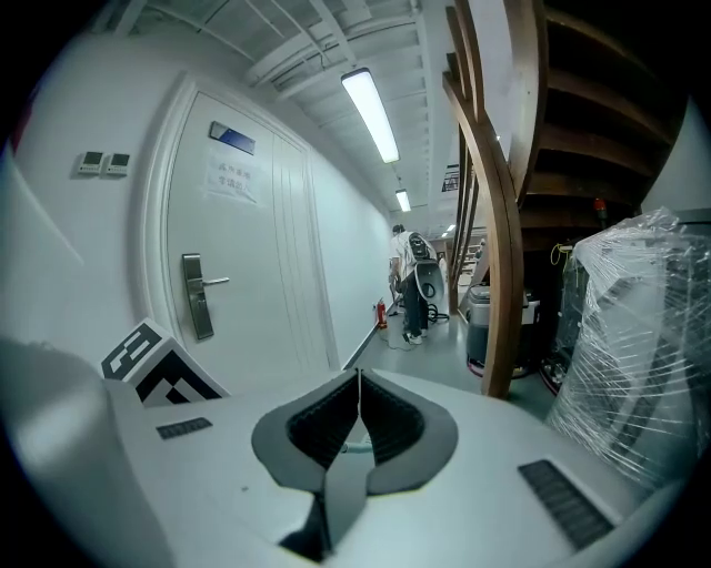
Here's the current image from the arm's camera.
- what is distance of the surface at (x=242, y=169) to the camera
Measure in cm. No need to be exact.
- 79 centimeters
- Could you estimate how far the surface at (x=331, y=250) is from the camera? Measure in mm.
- 1788 millimeters
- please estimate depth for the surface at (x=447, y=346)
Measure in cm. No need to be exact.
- 205 centimeters
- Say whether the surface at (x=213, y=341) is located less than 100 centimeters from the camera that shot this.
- Yes
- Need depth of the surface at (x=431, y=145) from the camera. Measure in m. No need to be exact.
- 2.06 meters
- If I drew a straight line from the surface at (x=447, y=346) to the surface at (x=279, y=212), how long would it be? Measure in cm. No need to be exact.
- 243 centimeters
